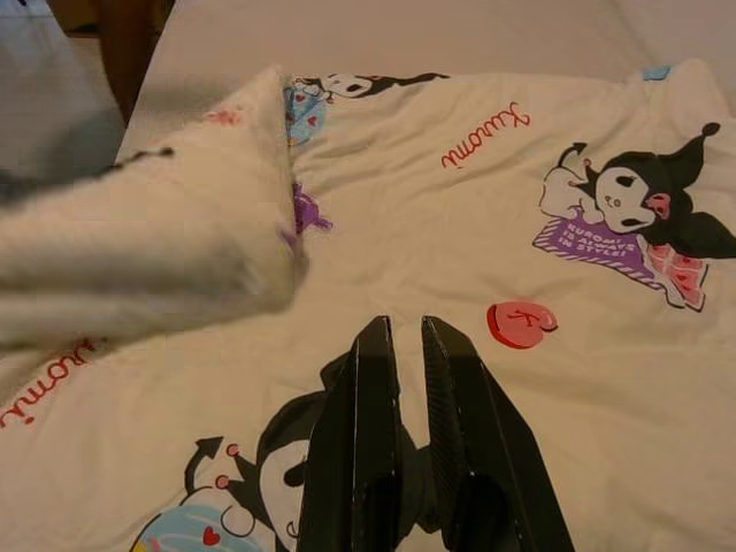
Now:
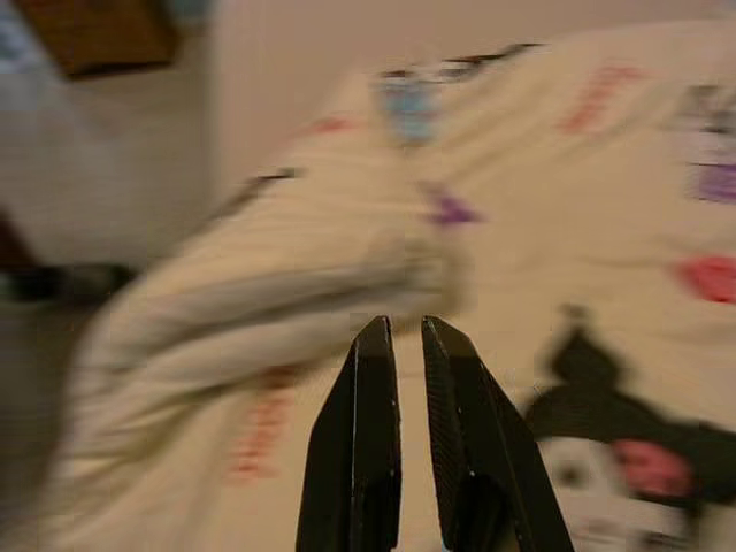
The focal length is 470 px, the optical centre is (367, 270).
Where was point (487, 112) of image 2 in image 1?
[379, 131]
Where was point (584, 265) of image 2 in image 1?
[408, 288]
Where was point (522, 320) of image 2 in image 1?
[326, 327]
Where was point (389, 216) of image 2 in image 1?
[217, 207]
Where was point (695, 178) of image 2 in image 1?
[550, 230]
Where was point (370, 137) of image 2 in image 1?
[248, 134]
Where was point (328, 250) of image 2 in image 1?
[133, 225]
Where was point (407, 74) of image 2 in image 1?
[320, 83]
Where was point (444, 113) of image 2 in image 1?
[339, 125]
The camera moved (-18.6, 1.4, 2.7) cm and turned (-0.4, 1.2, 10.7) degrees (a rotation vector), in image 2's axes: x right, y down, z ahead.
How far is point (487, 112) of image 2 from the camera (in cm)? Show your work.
Match in image 1: (379, 131)
Lens distortion: small
With the camera's turn undone = (379, 131) rotated by (0.4, -1.2, -10.7) degrees = (343, 129)
Parallax in x = 343 − 487 = -144 px
Pixels from centre = 343 − 367 = -24 px
Depth = (focal length × move right − pixels from centre × move ahead) / parallax = (470 × (-18.6) − (-24) × 2.7) / (-144) = (-8742 − (-64.8)) / (-144) = -8677.2 / (-144) = 60.3 cm
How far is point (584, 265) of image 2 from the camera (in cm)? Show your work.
Match in image 1: (408, 288)
Lens distortion: small
With the camera's turn undone = (408, 288) rotated by (0.4, -1.2, -10.7) degrees = (400, 278)
Parallax in x = 400 − 584 = -184 px
Pixels from centre = 400 − 367 = 33 px
Depth = (focal length × move right − pixels from centre × move ahead) / parallax = (470 × (-18.6) − 33 × 2.7) / (-184) = (-8742 − 89.1) / (-184) = -8831.1 / (-184) = 48.0 cm
